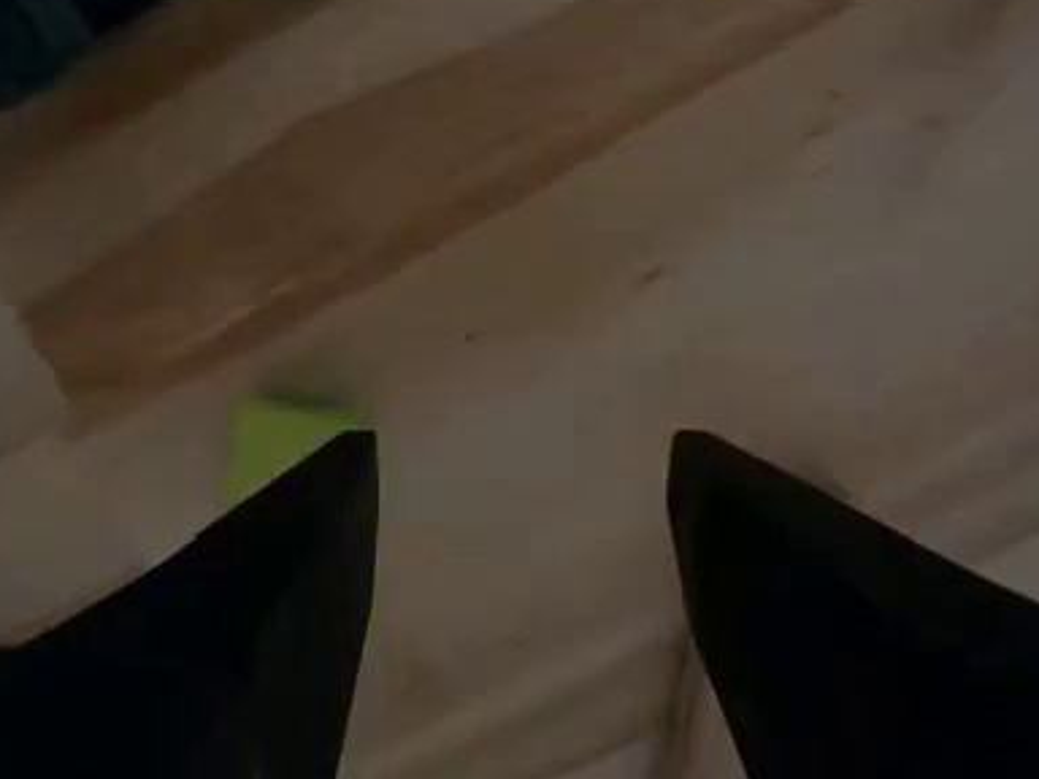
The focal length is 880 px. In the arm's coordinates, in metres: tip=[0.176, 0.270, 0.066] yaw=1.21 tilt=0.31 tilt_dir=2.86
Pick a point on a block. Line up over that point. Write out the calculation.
Block: at (288, 434)
Where the gripper would land: (508, 402)
Offset right in the picture ≈ -0.045 m
Offset up in the picture ≈ -0.006 m
Picture right, in the arm's axes = (cos(yaw), sin(yaw)) = (cos(1.21), sin(1.21)) = (0.353, 0.936)
Picture up, in the arm's axes = (-sin(yaw), cos(yaw)) = (-0.936, 0.353)
Move = offset right · picture right + offset up · picture up = -0.045 · (0.353, 0.936) + (-0.006) · (-0.936, 0.353) = (-0.010, -0.044) m
Goal = tip + move = (0.176, 0.270) + (-0.010, -0.044) = (0.166, 0.226) m
Distance to move = √((-0.010)² + (-0.044)²) = 0.045 m
Lined up already (within 0.02 m)? 0.045 ≥ 0.02, so no
